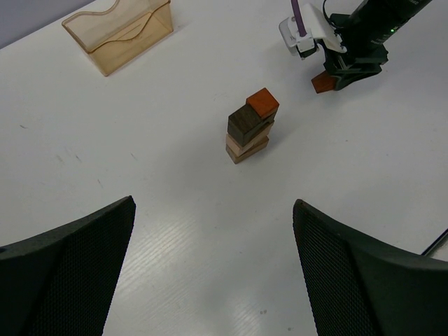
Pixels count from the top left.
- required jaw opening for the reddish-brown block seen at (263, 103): 2.9 centimetres.
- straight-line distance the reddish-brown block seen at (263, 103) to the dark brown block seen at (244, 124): 3.6 centimetres.
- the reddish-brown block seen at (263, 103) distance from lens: 33.0 centimetres.
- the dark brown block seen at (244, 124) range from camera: 32.1 centimetres.
